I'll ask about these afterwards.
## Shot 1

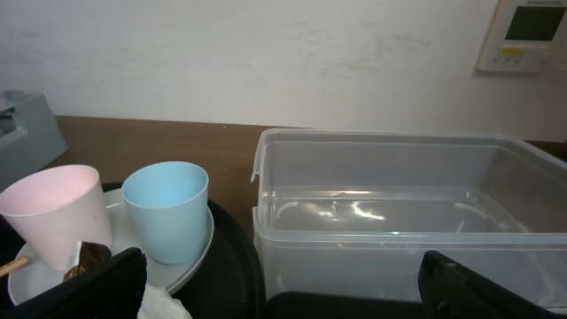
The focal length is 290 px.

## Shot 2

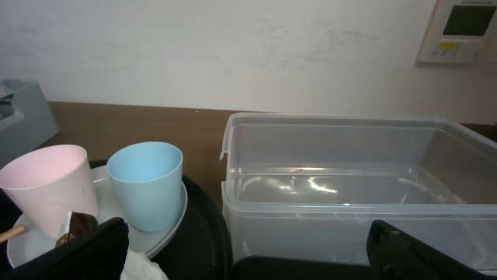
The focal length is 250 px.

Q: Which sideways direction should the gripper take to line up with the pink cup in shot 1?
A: left
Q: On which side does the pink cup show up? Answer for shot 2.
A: left
